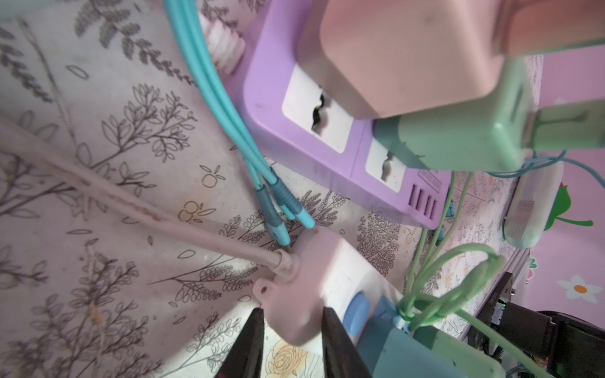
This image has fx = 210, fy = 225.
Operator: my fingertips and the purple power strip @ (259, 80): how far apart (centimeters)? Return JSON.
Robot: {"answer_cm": 9.1}
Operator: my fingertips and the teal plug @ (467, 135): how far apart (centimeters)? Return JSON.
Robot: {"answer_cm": 9.5}
